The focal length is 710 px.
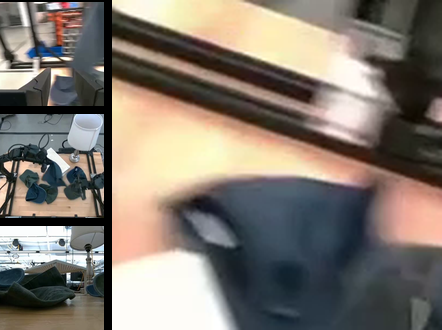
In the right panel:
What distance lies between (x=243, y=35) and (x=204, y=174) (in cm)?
20.6

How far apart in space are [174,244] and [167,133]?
126 millimetres

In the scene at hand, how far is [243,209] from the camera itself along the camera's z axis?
597 millimetres

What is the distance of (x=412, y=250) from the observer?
1.949 ft

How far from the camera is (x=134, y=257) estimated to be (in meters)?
0.594

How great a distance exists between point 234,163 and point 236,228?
0.329 ft

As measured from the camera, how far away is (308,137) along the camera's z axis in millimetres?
706

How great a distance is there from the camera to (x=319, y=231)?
0.605 metres

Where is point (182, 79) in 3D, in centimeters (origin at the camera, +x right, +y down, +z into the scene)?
(-9.1, -8.5, 72.1)

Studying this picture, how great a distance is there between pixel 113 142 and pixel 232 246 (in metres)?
0.167

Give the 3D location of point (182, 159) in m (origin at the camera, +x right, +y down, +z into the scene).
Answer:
(-0.085, -0.005, 0.669)

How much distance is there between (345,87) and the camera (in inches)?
29.57

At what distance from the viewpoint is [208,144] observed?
2.250 feet

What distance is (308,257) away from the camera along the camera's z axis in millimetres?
591

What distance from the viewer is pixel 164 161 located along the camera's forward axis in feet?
2.179

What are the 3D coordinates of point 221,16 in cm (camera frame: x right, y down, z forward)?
(-6.0, -16.8, 81.0)
